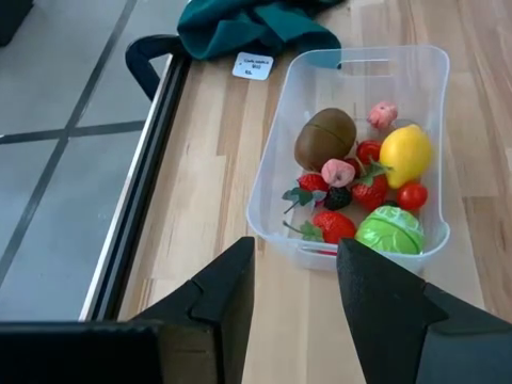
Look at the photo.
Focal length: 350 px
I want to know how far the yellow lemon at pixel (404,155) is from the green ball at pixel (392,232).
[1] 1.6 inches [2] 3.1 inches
2
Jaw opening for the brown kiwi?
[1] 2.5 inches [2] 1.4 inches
1
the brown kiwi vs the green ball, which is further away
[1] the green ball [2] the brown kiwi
2
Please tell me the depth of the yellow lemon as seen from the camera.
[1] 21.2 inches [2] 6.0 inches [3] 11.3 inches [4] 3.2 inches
3
